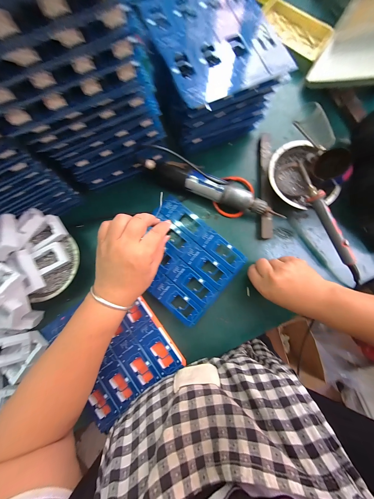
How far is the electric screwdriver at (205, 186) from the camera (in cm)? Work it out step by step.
Edge pixels: (143, 166), (283, 215)
Real span across the view: about 27.5 cm
Apparent span = sqrt((283 - 143)^2 + (215 - 166)^2) = 148 px
Focal length: about 180 px
Distance = focal length * real span / apparent span = 180 * 27.5 / 148 = 33.4 cm
